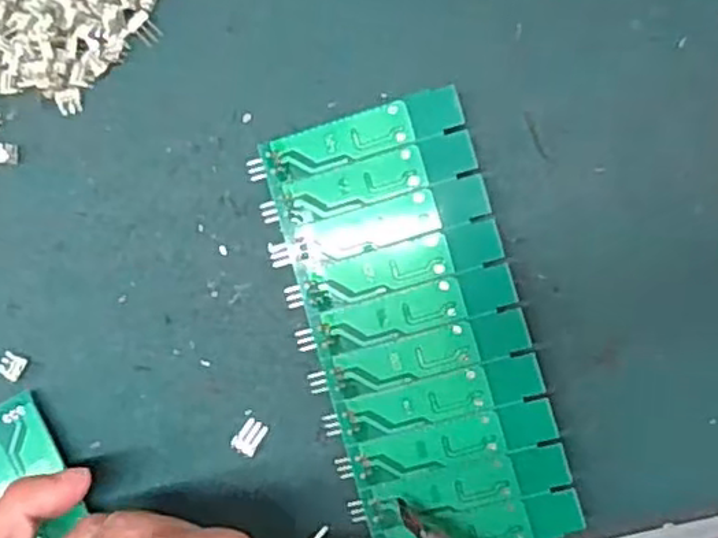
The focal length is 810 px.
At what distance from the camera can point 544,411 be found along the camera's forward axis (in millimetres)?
245

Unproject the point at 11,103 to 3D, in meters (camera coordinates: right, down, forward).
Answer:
(-0.112, -0.053, 0.259)

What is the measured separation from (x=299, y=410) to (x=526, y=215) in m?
0.095

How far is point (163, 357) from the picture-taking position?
259 mm

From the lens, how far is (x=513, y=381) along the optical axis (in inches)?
9.69

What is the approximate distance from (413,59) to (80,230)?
0.120 metres

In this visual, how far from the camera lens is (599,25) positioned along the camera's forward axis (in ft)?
0.851

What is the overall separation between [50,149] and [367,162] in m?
0.103

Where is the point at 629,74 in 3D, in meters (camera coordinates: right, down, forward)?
(0.085, -0.061, 0.259)

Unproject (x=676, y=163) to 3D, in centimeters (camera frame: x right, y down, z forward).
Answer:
(10.0, -3.3, 25.9)

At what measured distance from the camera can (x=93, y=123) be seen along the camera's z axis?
0.853 feet

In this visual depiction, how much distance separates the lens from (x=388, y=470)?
0.251m

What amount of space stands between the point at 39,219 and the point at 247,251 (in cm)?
6.8

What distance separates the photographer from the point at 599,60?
0.851 ft

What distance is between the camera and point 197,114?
0.260m

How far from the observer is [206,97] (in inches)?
10.24

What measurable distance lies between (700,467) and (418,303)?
102 millimetres

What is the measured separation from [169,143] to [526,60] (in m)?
0.117
